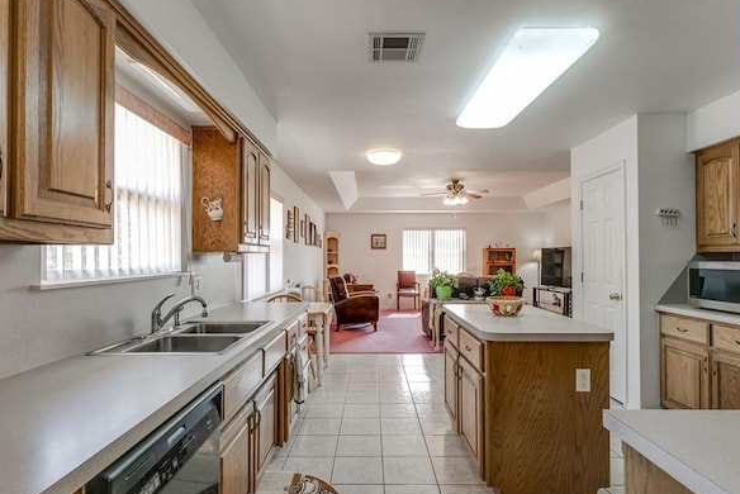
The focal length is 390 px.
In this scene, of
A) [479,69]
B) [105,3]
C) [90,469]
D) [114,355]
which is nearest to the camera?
[90,469]

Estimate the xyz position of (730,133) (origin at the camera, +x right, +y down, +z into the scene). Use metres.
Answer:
(2.65, -0.83, 2.94)

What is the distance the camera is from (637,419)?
943mm

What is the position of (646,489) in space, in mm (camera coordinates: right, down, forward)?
(633, 556, 896)

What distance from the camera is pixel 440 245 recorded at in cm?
1049

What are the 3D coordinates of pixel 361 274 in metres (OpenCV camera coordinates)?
(-0.22, 0.73, 10.47)

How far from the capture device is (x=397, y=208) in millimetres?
9712

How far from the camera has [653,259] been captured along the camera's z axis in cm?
330

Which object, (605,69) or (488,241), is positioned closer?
(605,69)

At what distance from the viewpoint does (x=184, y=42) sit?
1681 mm

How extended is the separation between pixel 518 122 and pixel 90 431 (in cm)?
347

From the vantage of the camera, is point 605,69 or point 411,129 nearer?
point 605,69

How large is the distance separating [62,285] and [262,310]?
158 centimetres

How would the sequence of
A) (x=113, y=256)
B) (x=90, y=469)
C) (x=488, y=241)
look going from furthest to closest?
(x=488, y=241), (x=113, y=256), (x=90, y=469)

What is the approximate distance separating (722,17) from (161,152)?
3077 mm

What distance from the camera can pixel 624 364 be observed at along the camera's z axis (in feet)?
11.3

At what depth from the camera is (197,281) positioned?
2687 mm

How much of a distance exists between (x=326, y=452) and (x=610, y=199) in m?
3.31

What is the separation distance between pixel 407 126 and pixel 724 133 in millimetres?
2372

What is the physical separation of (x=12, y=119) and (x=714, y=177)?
4227 mm

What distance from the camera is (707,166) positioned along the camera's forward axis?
323 cm

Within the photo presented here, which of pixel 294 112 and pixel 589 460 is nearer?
pixel 589 460

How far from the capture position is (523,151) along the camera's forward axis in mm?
4359
